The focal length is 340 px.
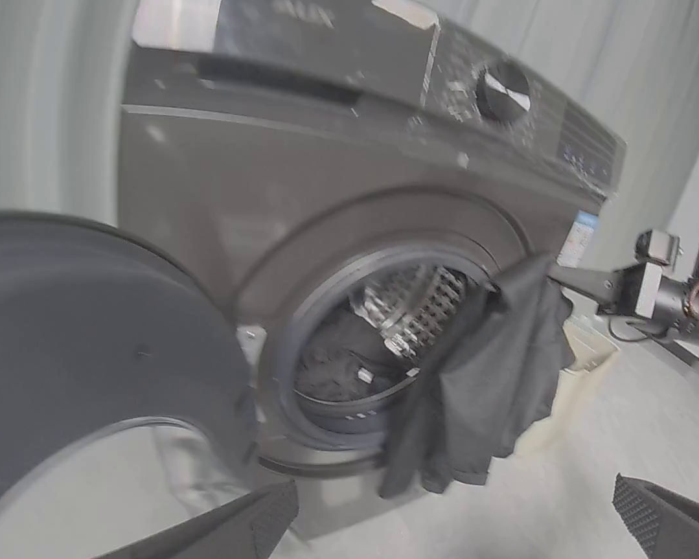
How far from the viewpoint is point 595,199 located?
401mm

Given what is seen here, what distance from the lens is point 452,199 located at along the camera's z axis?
0.334m

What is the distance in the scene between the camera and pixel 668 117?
3.558ft

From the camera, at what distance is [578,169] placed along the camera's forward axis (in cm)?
34.8

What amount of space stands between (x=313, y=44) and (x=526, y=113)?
218mm

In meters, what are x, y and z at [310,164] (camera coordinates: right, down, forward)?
(-0.032, -0.089, 0.265)

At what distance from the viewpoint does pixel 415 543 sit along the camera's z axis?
22.80 inches

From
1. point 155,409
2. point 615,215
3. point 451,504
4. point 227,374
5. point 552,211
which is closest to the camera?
point 155,409

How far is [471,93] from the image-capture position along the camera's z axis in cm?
26.8

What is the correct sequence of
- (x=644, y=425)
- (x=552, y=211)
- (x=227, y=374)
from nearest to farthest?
(x=227, y=374), (x=552, y=211), (x=644, y=425)

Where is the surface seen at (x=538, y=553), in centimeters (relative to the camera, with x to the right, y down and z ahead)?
(39.8, 64.0, 53.6)

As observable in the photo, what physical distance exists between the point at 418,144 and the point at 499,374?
216 millimetres

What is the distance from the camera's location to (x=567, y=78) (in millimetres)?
858

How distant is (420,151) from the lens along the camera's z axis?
0.936ft

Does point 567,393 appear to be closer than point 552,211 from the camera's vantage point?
No

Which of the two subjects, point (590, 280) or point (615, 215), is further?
point (615, 215)

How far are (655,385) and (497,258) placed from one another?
5.709 ft

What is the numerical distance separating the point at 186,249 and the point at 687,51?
2117 mm

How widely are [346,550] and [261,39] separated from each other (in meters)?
0.780

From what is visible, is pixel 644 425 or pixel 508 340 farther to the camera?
pixel 644 425

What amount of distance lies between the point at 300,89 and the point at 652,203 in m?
2.104

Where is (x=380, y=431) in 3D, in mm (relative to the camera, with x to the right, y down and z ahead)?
(39, 232, 485)

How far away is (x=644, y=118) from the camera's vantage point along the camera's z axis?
1.038 metres
